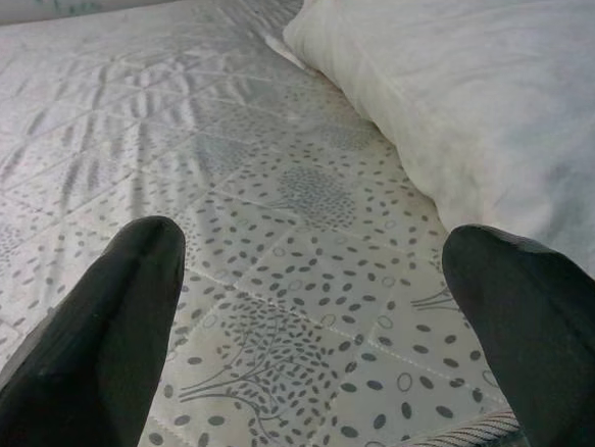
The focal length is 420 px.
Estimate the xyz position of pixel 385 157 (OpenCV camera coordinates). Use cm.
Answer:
(9.2, -6.9, 43.7)

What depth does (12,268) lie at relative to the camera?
1.080 feet

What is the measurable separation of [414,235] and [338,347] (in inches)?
4.96

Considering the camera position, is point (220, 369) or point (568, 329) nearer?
point (568, 329)

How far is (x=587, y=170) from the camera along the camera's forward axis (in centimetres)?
22.2

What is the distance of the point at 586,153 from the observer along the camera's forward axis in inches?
8.83

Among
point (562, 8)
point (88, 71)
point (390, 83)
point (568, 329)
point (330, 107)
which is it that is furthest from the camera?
point (88, 71)

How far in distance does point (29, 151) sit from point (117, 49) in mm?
424

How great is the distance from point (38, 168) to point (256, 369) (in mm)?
369

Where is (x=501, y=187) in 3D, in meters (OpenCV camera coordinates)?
(0.116, -0.021, 0.236)

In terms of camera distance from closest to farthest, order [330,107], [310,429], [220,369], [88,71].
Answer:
1. [310,429]
2. [220,369]
3. [330,107]
4. [88,71]

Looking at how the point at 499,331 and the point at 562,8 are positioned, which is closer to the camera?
the point at 499,331

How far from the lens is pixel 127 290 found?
0.228ft

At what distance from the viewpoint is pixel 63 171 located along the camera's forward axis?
447 mm

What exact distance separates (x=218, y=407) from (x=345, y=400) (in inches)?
2.74

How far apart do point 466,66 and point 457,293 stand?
0.233 metres

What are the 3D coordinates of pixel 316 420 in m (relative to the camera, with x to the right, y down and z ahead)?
(0.010, 0.105, 0.221)

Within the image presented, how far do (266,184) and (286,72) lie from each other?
310 mm

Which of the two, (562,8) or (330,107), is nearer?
(562,8)

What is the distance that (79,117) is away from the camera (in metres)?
0.562

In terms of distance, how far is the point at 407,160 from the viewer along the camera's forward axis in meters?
0.350

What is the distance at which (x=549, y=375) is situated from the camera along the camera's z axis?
0.068 m

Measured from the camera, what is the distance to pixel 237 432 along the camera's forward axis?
219 mm
